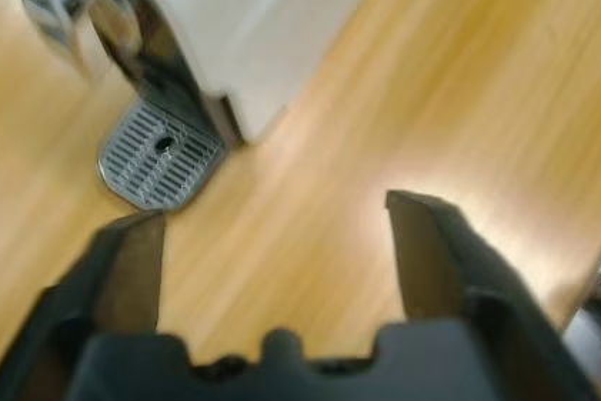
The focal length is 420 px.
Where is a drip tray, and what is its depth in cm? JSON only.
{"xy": [156, 161], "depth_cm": 32.6}
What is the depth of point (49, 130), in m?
0.360
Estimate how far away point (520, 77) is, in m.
0.342
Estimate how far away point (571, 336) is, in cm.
29.8
